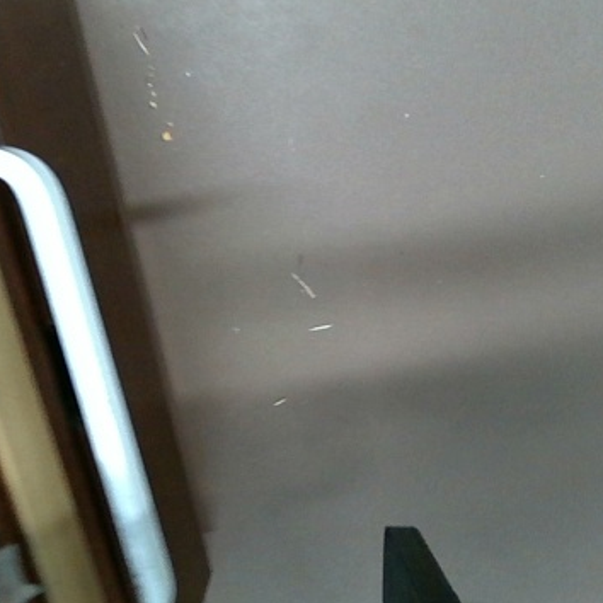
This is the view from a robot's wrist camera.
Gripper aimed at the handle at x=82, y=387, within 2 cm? no
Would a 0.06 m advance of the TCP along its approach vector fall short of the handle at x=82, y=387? no
